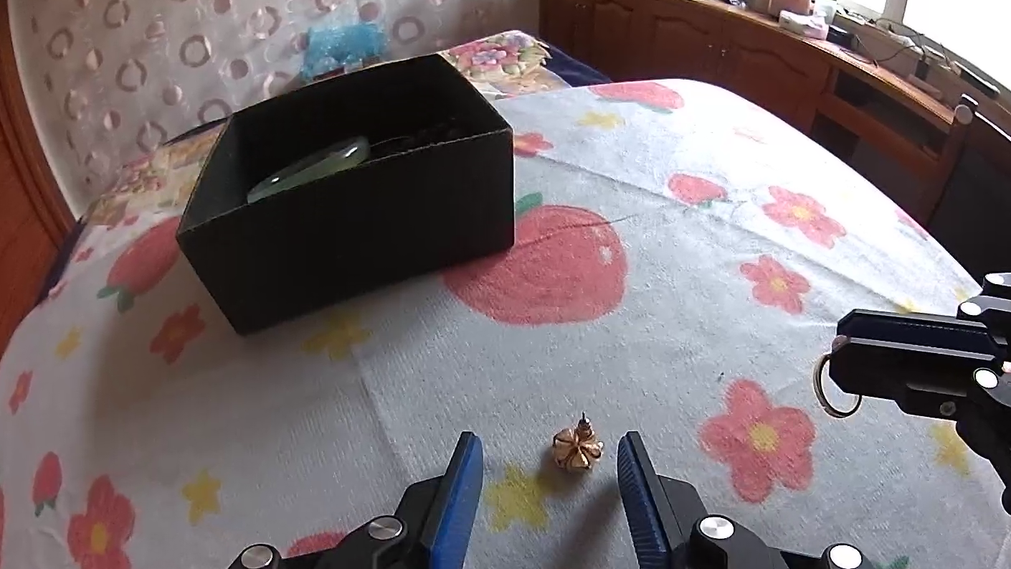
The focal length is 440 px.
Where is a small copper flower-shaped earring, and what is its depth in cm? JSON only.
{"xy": [578, 447], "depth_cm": 12.7}
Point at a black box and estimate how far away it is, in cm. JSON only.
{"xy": [414, 210], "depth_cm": 14.9}
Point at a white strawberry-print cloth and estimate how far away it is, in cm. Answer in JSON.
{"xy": [681, 272], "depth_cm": 18.2}
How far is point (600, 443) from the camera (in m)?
0.13
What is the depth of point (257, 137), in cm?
18.9
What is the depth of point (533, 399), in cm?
14.2
